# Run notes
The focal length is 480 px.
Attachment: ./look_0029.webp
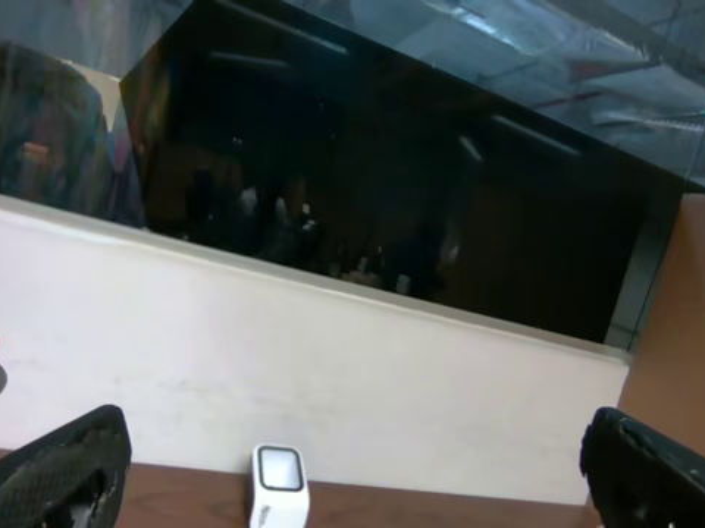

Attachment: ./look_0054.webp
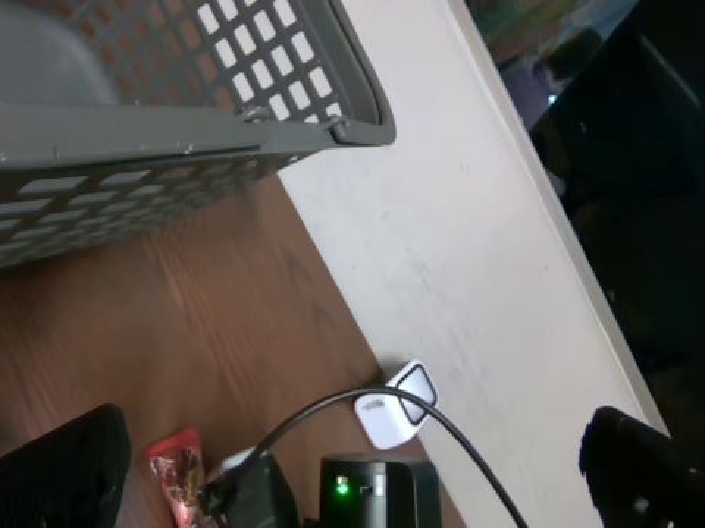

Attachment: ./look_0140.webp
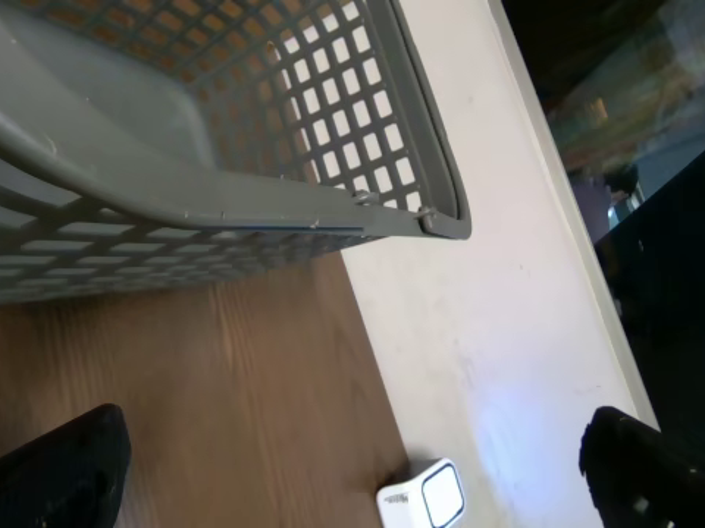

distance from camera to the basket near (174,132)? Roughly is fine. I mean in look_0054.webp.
14 cm
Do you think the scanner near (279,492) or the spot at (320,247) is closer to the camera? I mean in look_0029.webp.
the scanner near (279,492)
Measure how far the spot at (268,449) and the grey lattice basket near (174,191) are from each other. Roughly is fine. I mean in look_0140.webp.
45 cm
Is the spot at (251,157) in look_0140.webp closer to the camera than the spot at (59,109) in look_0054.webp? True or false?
false
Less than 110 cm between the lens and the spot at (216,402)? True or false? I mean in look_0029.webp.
true
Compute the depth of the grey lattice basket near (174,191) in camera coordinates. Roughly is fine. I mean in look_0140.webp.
11 cm
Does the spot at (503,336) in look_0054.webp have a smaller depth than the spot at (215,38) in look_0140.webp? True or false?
false
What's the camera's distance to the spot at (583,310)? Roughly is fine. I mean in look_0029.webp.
110 cm
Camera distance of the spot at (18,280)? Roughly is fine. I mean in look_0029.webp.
70 cm
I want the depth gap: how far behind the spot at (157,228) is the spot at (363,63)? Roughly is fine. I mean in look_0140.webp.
28 cm
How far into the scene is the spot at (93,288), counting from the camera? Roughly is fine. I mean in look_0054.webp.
41 cm
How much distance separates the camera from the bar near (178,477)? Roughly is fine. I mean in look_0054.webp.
41 cm
